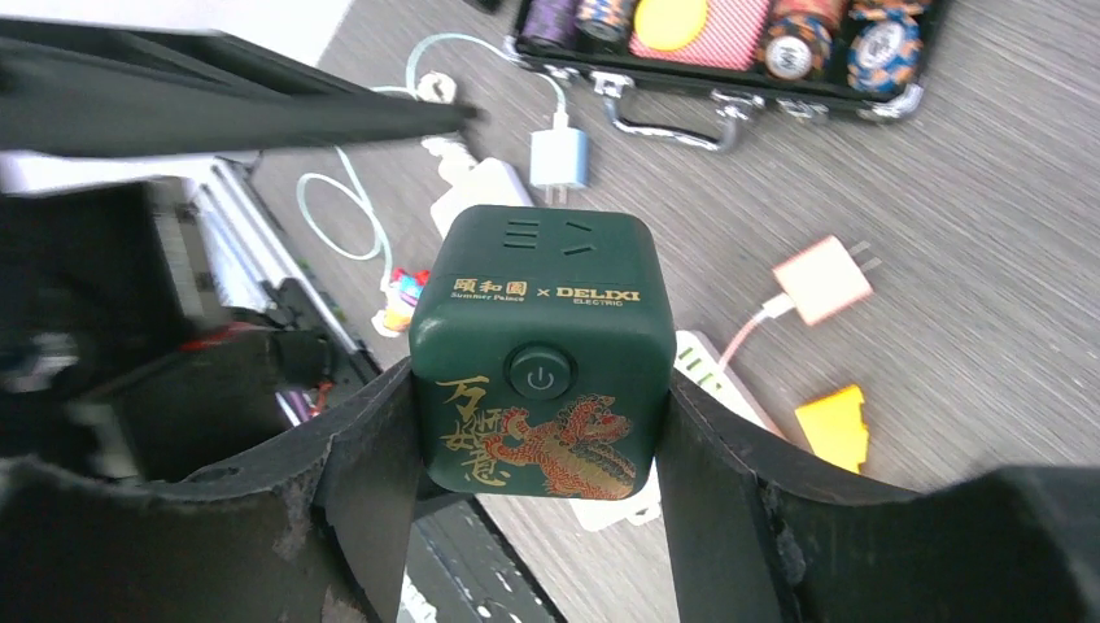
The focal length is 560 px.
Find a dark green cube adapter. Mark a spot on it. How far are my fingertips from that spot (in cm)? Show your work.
Where the fingertips would meet: pixel (541, 376), depth ≈ 14.9 cm
Dark green cube adapter: pixel (544, 334), depth ≈ 11.5 cm
Forward = object depth − fingertip depth = 11.5 − 14.9 = -3.4 cm
Right of the fingertips ≈ 0.1 cm
Down from the fingertips ≈ -1.3 cm
Total distance = √(forward² + right² + down²) = √((-3.4)² + 0.1² + (-1.3)²) = 3.6 cm
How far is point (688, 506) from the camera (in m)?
0.11
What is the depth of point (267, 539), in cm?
6.5
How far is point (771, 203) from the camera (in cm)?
39.1
